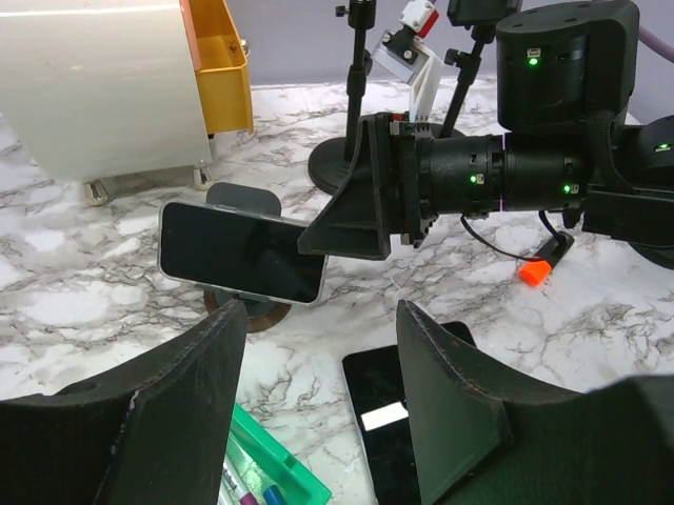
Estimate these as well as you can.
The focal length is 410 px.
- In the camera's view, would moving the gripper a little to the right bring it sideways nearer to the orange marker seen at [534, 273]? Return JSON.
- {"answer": "yes"}
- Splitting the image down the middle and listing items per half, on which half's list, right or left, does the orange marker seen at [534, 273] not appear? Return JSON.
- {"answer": "left"}
